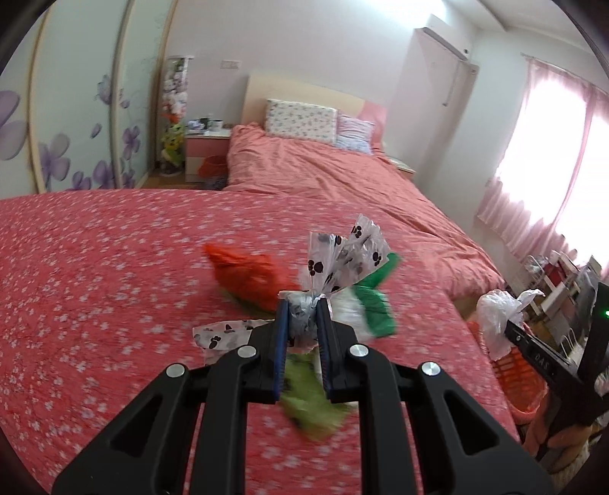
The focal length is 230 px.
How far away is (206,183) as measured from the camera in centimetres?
185.5

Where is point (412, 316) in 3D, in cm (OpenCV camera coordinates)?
(15.9, 9.8, 30.4)

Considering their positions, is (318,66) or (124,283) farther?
(318,66)

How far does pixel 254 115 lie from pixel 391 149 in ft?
5.609

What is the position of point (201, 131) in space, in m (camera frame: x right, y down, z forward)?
(-0.884, -1.010, 1.720)

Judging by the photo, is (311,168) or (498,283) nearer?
(498,283)

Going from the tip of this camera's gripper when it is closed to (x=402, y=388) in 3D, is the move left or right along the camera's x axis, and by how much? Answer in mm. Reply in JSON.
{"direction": "right", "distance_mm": 32}

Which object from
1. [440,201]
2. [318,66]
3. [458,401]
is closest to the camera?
[458,401]

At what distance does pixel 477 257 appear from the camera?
1.089 metres

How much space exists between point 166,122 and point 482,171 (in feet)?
11.422

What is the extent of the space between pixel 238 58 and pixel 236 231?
2194 millimetres

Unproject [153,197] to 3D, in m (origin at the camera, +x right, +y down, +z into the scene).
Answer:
(-0.288, -0.099, 0.380)

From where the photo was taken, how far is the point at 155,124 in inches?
67.78

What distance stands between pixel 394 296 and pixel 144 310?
0.335 meters

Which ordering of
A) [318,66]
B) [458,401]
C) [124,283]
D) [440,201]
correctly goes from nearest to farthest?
[458,401] < [124,283] < [318,66] < [440,201]

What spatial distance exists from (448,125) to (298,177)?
269.8cm

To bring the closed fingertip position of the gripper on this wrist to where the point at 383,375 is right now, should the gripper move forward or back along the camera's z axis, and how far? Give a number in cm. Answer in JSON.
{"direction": "back", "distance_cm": 7.0}

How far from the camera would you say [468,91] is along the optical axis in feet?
6.626

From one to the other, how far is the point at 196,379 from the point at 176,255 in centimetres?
26.4

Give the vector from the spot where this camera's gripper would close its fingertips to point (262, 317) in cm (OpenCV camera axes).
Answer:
(-4.4, 4.1, 11.7)

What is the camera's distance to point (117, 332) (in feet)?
0.584

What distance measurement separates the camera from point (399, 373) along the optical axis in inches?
2.61

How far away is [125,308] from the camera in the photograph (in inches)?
7.98

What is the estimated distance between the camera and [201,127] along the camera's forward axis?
1747 mm

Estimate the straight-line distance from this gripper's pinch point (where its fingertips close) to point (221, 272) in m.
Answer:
0.131

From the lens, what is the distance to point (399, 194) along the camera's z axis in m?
1.540

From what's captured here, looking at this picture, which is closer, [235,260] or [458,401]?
[458,401]
